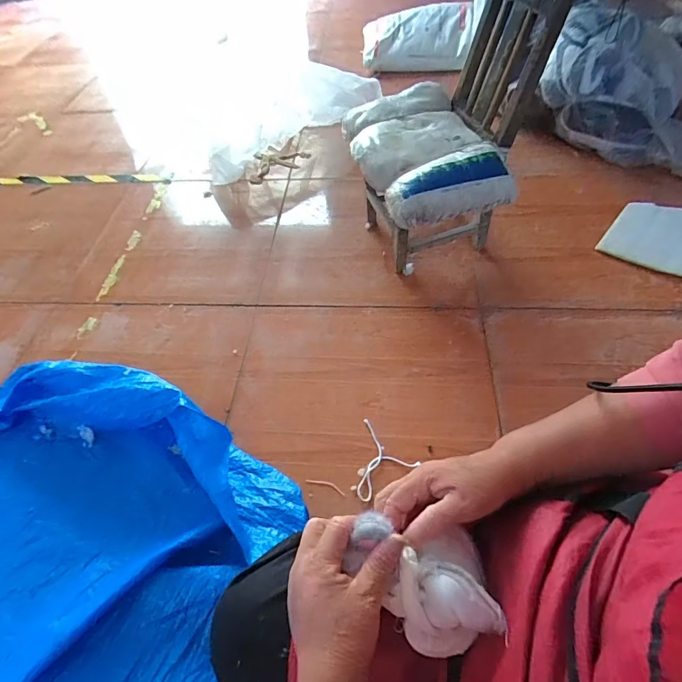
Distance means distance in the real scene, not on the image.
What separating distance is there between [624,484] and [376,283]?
2.752 feet

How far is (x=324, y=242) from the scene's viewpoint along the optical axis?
1238mm

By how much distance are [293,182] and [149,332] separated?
2.392ft

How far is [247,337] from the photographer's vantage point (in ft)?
3.470

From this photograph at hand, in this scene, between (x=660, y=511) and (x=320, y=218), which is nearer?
(x=660, y=511)

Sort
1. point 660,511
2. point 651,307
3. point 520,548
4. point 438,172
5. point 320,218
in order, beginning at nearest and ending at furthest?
point 660,511
point 520,548
point 438,172
point 651,307
point 320,218

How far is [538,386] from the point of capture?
91.9cm

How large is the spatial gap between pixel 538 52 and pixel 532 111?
2.181 ft

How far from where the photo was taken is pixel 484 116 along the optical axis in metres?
0.990

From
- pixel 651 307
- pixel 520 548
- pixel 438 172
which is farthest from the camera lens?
pixel 651 307

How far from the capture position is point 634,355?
0.944 m

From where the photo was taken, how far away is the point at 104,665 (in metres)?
0.662

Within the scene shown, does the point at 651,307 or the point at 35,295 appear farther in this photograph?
the point at 35,295

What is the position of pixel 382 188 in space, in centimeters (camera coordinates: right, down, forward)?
(9.6, -35.2, 95.7)

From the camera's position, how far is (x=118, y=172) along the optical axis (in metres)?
1.518

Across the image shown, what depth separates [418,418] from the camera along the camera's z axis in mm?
897

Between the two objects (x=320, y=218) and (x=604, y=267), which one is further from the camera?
(x=320, y=218)

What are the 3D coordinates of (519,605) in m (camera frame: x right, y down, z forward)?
(0.136, 0.201, 0.315)

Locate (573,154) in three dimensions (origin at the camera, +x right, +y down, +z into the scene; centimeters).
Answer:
(77.2, -61.9, 137.4)

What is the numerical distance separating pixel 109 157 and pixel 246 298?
89.9 centimetres

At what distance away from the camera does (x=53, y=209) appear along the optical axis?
1392mm

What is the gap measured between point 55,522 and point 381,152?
1.038 metres

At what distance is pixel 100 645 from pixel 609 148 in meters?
1.784
